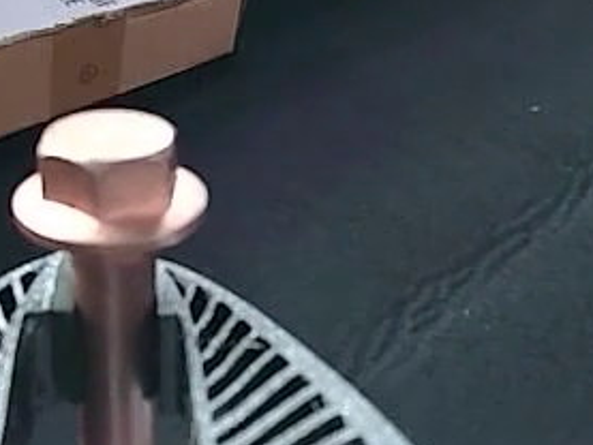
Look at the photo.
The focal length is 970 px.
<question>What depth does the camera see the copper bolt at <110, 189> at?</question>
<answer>113 mm</answer>
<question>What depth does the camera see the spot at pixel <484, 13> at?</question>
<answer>730 mm</answer>
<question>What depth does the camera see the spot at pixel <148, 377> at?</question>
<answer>127 mm</answer>
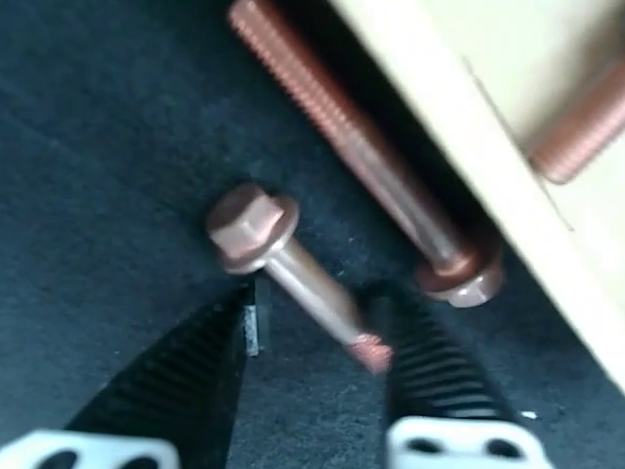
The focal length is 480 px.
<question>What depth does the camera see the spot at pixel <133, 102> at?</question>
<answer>93 mm</answer>
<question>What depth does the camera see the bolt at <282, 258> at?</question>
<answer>105 mm</answer>
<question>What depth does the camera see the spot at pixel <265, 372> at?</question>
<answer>132 mm</answer>
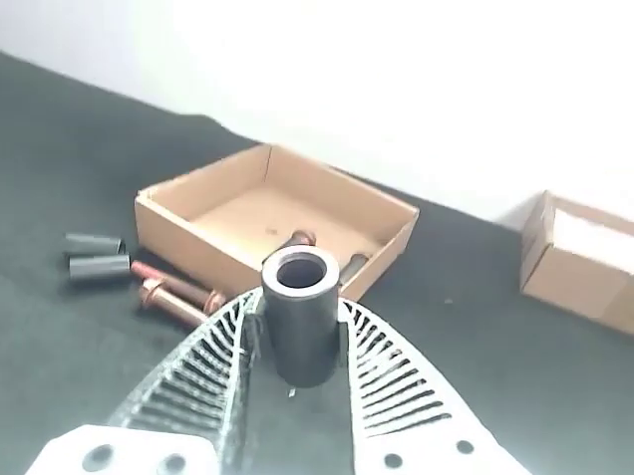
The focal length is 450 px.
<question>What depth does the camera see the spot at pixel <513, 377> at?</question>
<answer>301 mm</answer>
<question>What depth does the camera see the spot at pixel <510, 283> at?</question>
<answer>393 mm</answer>
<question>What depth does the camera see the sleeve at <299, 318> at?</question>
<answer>109 mm</answer>
